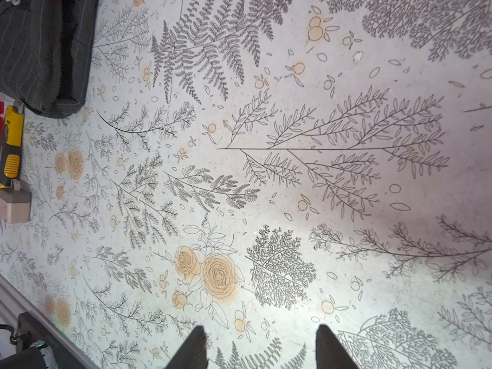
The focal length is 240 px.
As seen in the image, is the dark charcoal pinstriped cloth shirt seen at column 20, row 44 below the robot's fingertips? no
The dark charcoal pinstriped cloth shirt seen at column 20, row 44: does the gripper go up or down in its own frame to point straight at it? up
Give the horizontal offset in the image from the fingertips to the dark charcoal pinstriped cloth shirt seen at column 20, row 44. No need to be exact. left: 30cm
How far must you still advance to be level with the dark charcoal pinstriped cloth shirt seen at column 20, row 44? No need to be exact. 29cm
